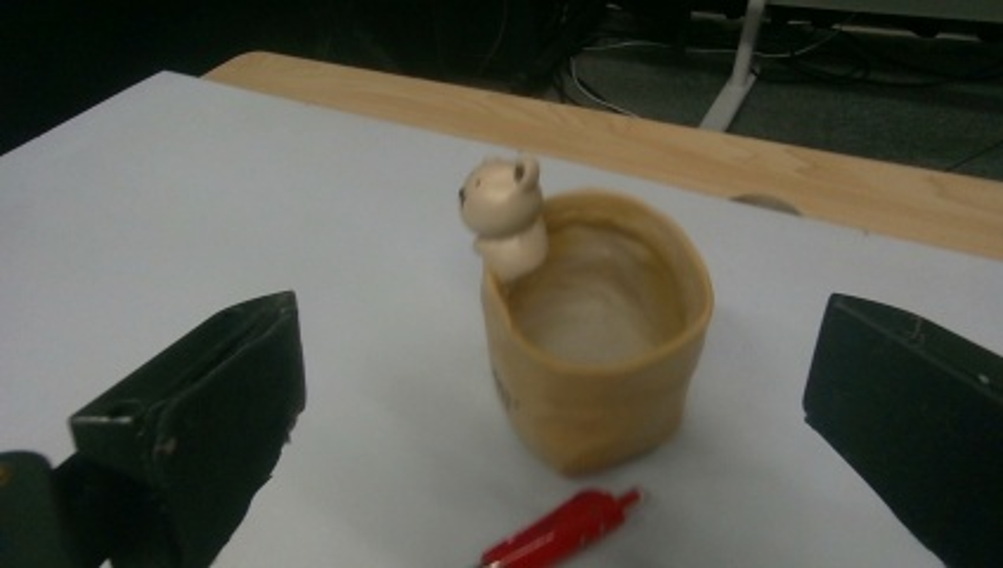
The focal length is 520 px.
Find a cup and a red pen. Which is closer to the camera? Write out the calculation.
Cup: at (597, 323), depth: about 23.0 cm
Red pen: at (590, 514), depth: about 17.8 cm
Compare the depths: 17.8 < 23.0
Closer: red pen
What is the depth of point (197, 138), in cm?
40.6
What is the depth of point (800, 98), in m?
1.543
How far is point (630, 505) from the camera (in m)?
0.181
